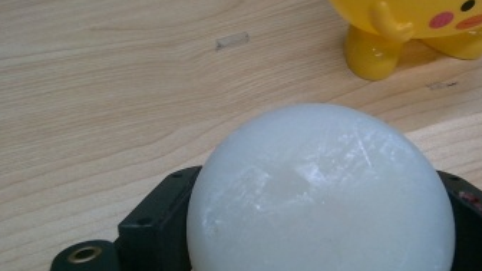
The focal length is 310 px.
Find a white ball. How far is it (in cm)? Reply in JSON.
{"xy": [320, 231], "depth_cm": 6.7}
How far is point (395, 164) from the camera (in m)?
0.07
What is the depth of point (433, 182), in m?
0.07
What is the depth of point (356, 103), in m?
0.17
